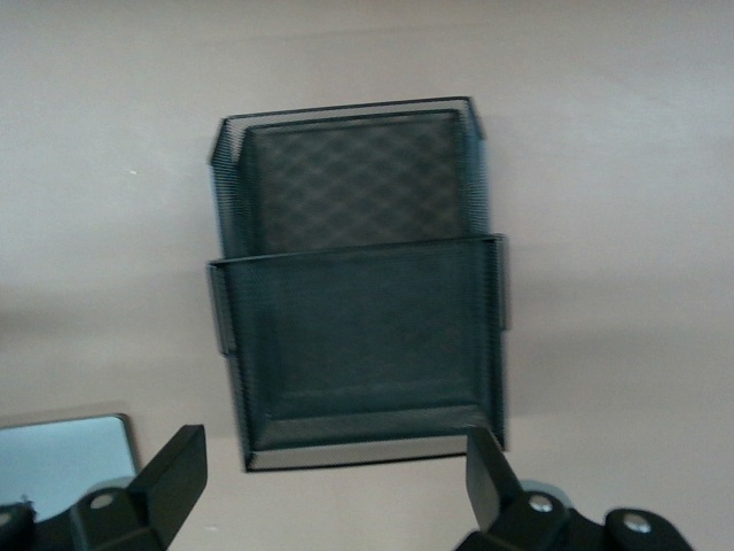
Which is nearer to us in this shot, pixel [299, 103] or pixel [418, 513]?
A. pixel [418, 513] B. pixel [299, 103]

B.

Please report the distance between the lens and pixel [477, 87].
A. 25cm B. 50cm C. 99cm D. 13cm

B.

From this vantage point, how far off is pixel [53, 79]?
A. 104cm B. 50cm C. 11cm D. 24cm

B.

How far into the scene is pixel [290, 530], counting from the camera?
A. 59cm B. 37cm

A.

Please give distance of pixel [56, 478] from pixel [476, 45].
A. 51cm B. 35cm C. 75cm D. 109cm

C.

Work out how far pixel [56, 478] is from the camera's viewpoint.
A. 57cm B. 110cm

A.

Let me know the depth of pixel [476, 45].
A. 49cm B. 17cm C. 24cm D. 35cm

A.

